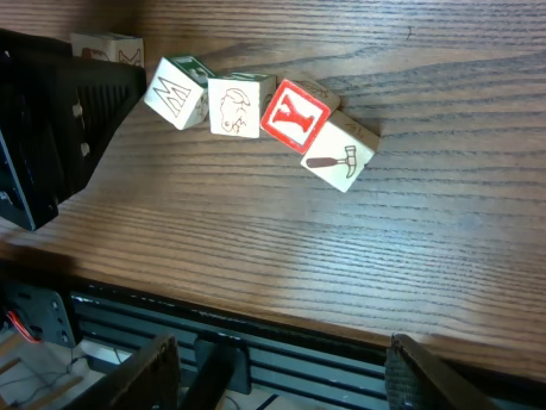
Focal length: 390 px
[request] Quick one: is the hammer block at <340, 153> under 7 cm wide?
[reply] yep
